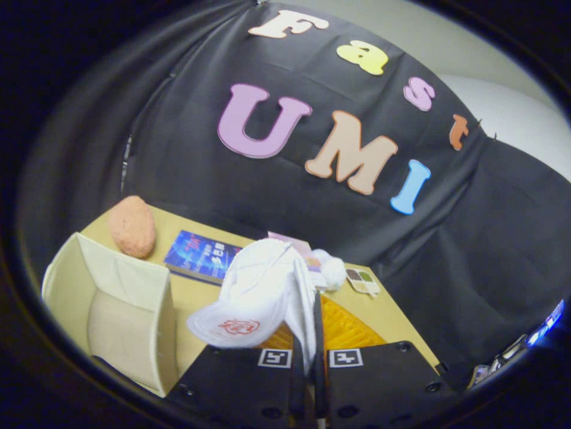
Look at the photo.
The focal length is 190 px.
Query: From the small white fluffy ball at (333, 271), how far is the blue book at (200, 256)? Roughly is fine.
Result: approx 16 in
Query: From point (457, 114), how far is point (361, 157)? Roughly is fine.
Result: approx 33 in
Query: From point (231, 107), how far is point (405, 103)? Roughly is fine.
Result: approx 32 in
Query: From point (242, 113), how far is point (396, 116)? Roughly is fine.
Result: approx 27 in
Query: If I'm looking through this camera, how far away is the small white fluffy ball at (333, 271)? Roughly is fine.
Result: That's 23 in.
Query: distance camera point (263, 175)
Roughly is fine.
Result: The depth is 30 in.
